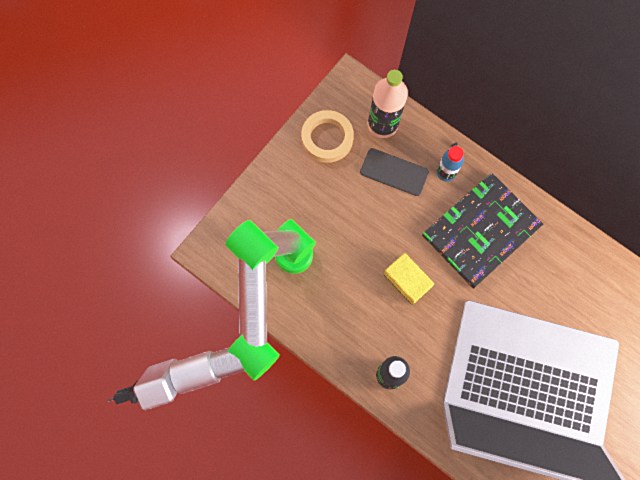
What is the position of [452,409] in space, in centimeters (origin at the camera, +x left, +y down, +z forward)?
(-25.9, 33.2, 144.3)

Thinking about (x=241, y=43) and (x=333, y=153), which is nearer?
(x=333, y=153)

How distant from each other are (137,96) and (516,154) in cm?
136.4

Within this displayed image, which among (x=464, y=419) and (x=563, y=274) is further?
(x=563, y=274)

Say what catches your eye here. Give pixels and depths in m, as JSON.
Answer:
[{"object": "bottle", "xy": [450, 164], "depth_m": 1.539}, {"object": "laptop", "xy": [531, 394], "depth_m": 1.484}]

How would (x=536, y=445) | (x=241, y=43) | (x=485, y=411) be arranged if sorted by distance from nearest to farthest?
(x=536, y=445) → (x=485, y=411) → (x=241, y=43)

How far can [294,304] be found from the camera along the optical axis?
5.035 feet

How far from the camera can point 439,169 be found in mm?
1592

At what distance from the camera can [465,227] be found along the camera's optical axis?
5.150 ft

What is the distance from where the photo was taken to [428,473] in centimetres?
235.4

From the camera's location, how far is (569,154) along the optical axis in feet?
6.865

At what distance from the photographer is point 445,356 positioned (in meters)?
1.513

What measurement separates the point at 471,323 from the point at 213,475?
1189 millimetres

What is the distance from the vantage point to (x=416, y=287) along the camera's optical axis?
4.966ft

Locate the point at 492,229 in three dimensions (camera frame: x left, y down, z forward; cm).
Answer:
(-36.7, -2.2, 157.0)

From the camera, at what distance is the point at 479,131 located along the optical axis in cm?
231.6

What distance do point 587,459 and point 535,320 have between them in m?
0.292

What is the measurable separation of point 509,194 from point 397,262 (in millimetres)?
296
